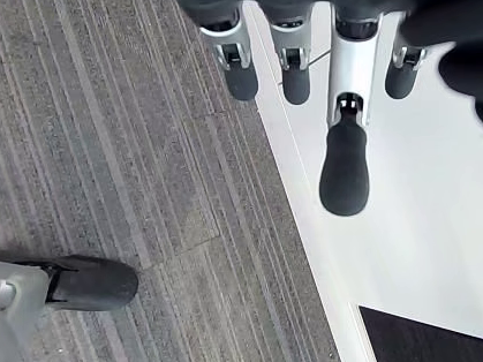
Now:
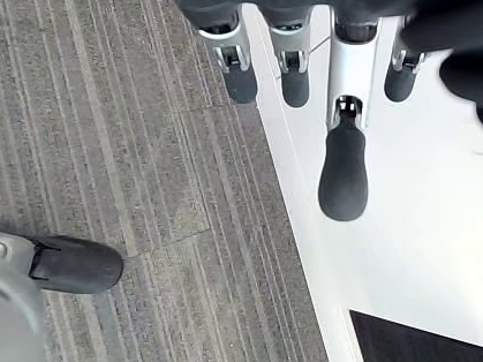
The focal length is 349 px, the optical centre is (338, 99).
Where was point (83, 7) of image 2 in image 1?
[77, 17]
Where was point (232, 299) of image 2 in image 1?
[244, 301]
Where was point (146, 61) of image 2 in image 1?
[146, 71]
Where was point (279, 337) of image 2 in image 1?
[291, 333]
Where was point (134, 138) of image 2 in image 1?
[139, 150]
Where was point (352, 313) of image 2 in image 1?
[360, 308]
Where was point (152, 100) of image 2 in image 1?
[155, 111]
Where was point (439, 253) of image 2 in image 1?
[450, 255]
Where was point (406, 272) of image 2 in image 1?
[416, 272]
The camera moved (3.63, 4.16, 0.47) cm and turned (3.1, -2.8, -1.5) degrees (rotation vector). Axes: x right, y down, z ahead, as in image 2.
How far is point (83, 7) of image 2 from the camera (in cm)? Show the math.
Match in image 1: (77, 17)
Lens distortion: small
Corrected for the turn = (77, 17) rotated by (-3.1, 2.8, 1.5) degrees = (107, 33)
Shift in y = 33 - 7 = 26 px
Pixels from centre = 33 - 99 = -66 px
Depth = (focal length * move down - pixels from centre * move ahead) / shift = (349 * 4.16 - (-66) * 0.47) / 26 = (1451.84 - (-31.02)) / 26 = 1482.86 / 26 = 57.0 cm
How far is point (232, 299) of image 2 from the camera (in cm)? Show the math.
Match in image 1: (244, 301)
Lens distortion: small
Corrected for the turn = (244, 301) rotated by (-3.1, 2.8, 1.5) degrees = (254, 322)
Shift in y = 322 - 299 = 23 px
Pixels from centre = 322 - 99 = 223 px
Depth = (focal length * move down - pixels from centre * move ahead) / shift = (349 * 4.16 - 223 * 0.47) / 23 = (1451.84 - 104.81) / 23 = 1347.03 / 23 = 58.6 cm
